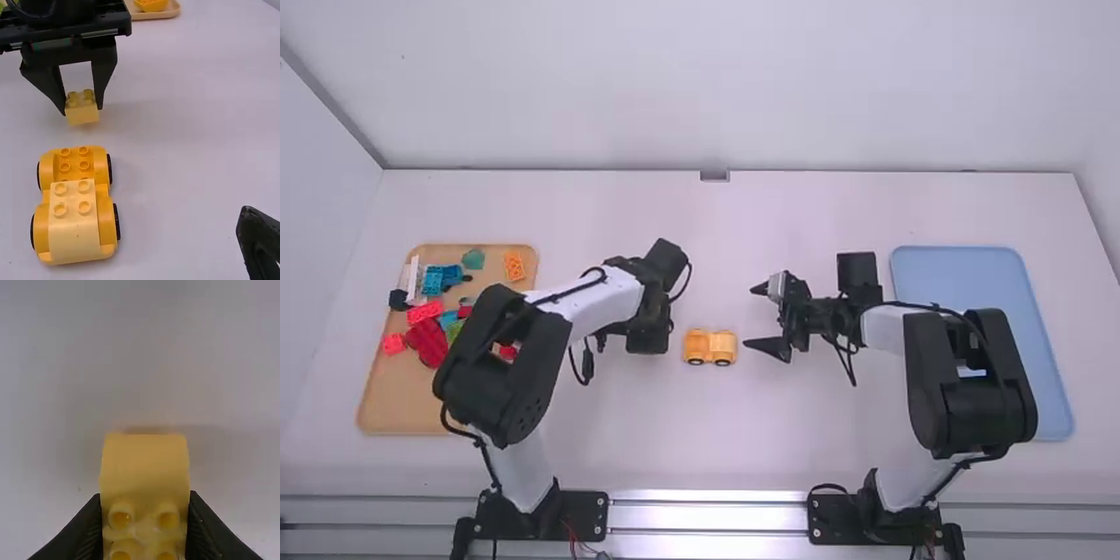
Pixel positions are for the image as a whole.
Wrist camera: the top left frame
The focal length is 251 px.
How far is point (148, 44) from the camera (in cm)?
39.9
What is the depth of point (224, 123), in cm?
27.5
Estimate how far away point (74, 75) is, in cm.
34.2
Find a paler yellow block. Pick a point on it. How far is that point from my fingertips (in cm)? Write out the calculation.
Where the fingertips would meet: at (116, 221), depth ≈ 9.5 cm
Paler yellow block: at (75, 232), depth ≈ 16.0 cm
Ahead = object depth - fingertip depth = 16.0 - 9.5 = 6.5 cm
Right of the fingertips ≈ -2.6 cm
Down from the fingertips ≈ 3.1 cm
Distance = √(ahead² + right² + down²) = √(6.5² + (-2.6)² + 3.1²) = 7.7 cm
